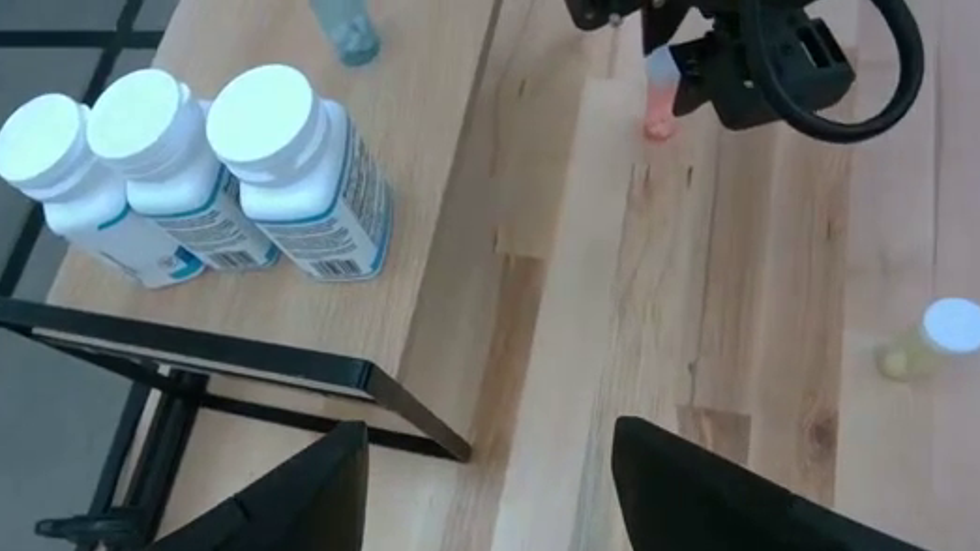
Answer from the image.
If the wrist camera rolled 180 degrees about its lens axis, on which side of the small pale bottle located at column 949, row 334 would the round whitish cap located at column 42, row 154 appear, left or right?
Right
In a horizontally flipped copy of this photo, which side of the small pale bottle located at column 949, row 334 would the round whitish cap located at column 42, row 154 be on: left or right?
Right
